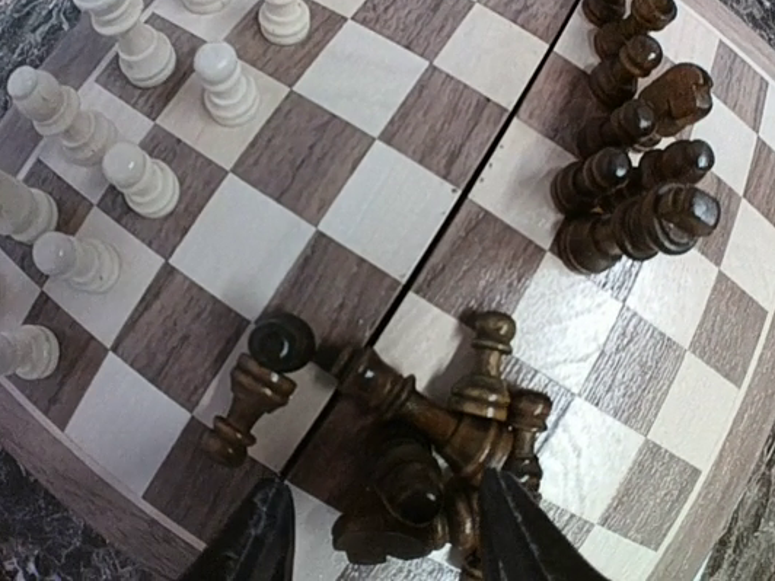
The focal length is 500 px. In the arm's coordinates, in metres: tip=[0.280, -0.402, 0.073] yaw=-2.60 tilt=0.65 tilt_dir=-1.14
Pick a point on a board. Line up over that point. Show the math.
Board: at (379, 206)
Spot straight below the gripper: (383, 487)
Error right in the picture ≈ 0.001 m
Error up in the picture ≈ 0.070 m
Picture right, in the arm's axes = (cos(yaw), sin(yaw)) = (cos(-2.60), sin(-2.60)) = (-0.857, -0.516)
Picture up, in the arm's axes = (-sin(yaw), cos(yaw)) = (0.516, -0.857)
Move = error right × picture right + error up × picture up = 0.001 × (-0.857, -0.516) + 0.070 × (0.516, -0.857) = (0.035, -0.061) m
New position = tip + move = (0.280, -0.402) + (0.035, -0.061) = (0.315, -0.463) m
Length of the move = √(0.035² + (-0.061)²) = 0.070 m
Lined up to begin with (within 0.02 m)? 0.070 ≥ 0.02, so no
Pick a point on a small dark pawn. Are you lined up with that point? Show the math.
Small dark pawn: at (589, 179)
Spot straight below the gripper: (383, 487)
Error right in the picture ≈ 0.055 m
Error up in the picture ≈ 0.073 m
Picture right, in the arm's axes = (cos(yaw), sin(yaw)) = (cos(-2.60), sin(-2.60)) = (-0.857, -0.516)
Picture up, in the arm's axes = (-sin(yaw), cos(yaw)) = (0.516, -0.857)
Move = error right × picture right + error up × picture up = 0.055 × (-0.857, -0.516) + 0.073 × (0.516, -0.857) = (-0.009, -0.091) m
New position = tip + move = (0.280, -0.402) + (-0.009, -0.091) = (0.271, -0.493) m
Length of the move = √((-0.009)² + (-0.091)²) = 0.091 m
Lined up (within 0.02 m)? 0.091 ≥ 0.02, so no
